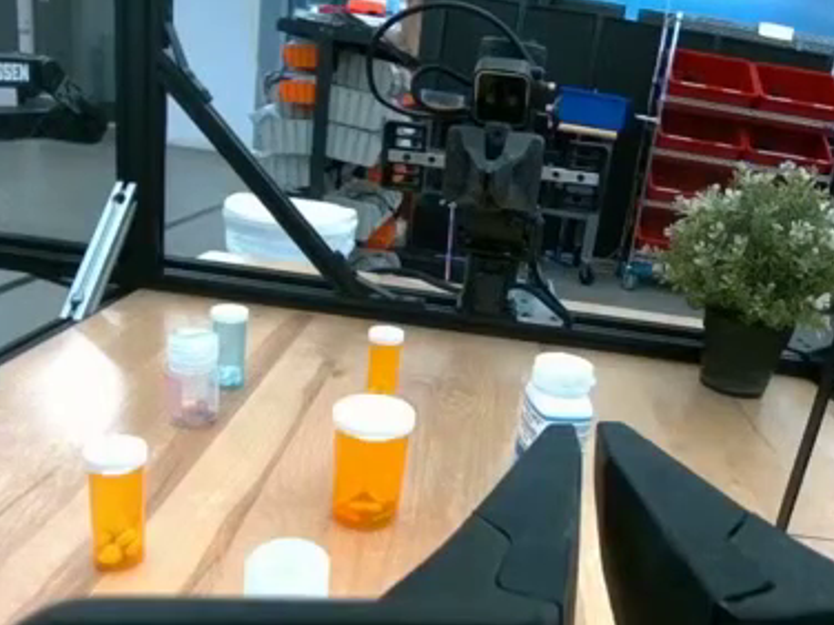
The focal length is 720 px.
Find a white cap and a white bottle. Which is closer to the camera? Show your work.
White cap: at (285, 566), depth ≈ 27.6 cm
White bottle: at (557, 402), depth ≈ 46.3 cm
Compare the depths: 27.6 < 46.3
Closer: white cap
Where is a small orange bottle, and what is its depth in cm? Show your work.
Pixel: (114, 455)
Opposite edges: (116, 435), (116, 568)
Span in the image = 568 - 435 = 133 px
True span ≈ 6.5 cm
Depth = focal length · true span / span in the image = 720 · 6.5 / 133 = 35.2 cm
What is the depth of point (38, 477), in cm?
40.3
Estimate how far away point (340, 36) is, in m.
2.572
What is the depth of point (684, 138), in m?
4.336
